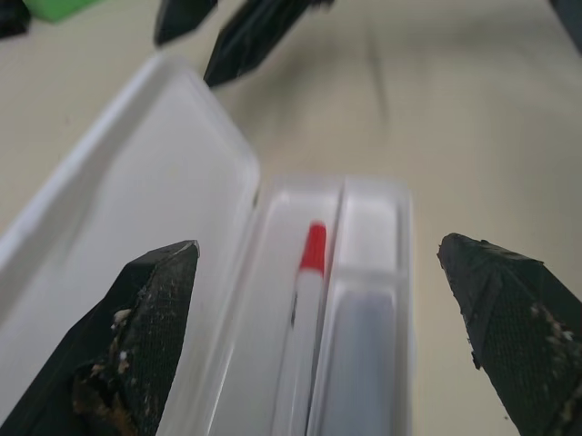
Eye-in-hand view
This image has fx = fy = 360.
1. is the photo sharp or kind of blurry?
it's kind of blurry, especially the case and the background.
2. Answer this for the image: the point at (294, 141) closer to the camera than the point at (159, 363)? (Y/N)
N
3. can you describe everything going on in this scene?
an open white case with a hinged lid sits on a pale beige surface, with a white marker with a red cap lying in one of its compartments. dark, worn gripper fingers show at the left and right edges. there are some blurry dark shapes at the top and a bit of green in the top left corner.
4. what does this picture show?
it shows an open white case holding a red-capped marker on a pale surface, seen between dark gripper fingers.
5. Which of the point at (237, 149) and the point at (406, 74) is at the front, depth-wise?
the point at (237, 149)
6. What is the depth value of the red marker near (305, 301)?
182 millimetres
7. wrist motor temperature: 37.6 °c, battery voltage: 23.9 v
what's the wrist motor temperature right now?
the wrist motor is at 37.6 °c.
